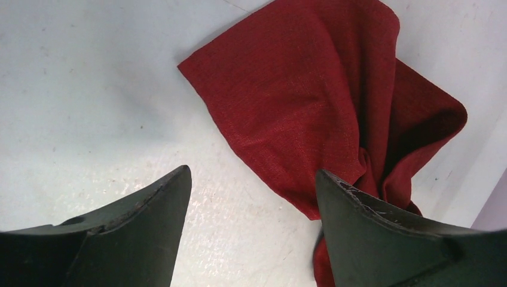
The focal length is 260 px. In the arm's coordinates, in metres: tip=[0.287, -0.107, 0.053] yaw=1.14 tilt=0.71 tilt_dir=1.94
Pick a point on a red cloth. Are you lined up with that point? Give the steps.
Red cloth: at (319, 104)
Going straight down, the gripper lands at: (219, 148)
Gap right in the image ~ 0.072 m
Gap up in the image ~ 0.028 m
Image right, in the arm's axes = (cos(yaw), sin(yaw)) = (cos(1.14), sin(1.14)) = (0.418, 0.909)
Image up, in the arm's axes = (-sin(yaw), cos(yaw)) = (-0.909, 0.418)
Move = gap right * image right + gap up * image up = 0.072 * (0.418, 0.909) + 0.028 * (-0.909, 0.418) = (0.005, 0.077) m
New position = tip + move = (0.287, -0.107) + (0.005, 0.077) = (0.292, -0.030) m
Distance to move = sqrt(0.005**2 + 0.077**2) = 0.077 m
Lined up (within 0.02 m)? 0.077 >= 0.02, so no
